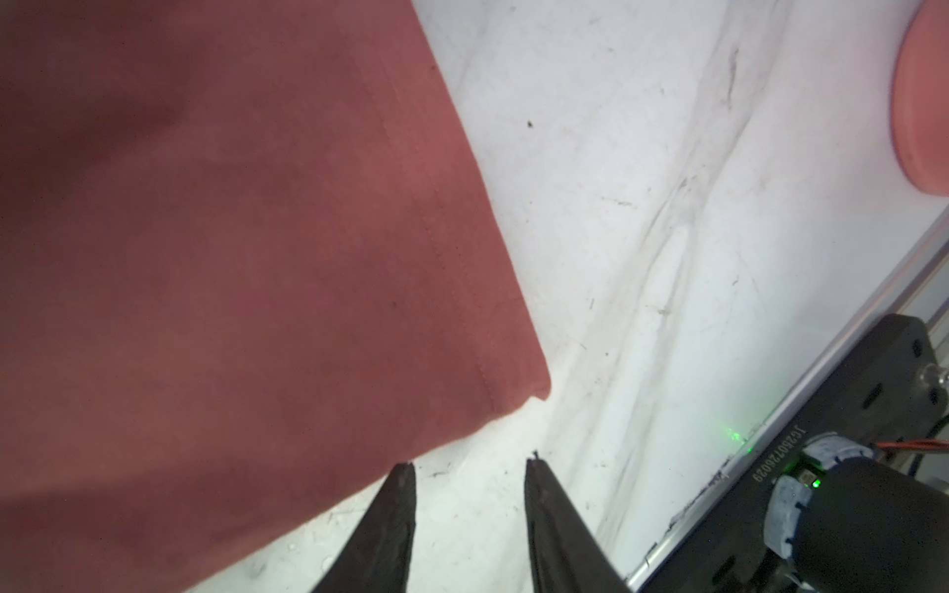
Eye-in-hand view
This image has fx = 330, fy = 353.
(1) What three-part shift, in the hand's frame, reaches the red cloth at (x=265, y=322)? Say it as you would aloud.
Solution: Six centimetres to the left, four centimetres up and two centimetres forward
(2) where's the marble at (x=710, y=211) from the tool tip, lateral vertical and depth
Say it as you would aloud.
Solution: Ten centimetres to the right, five centimetres up and eight centimetres forward
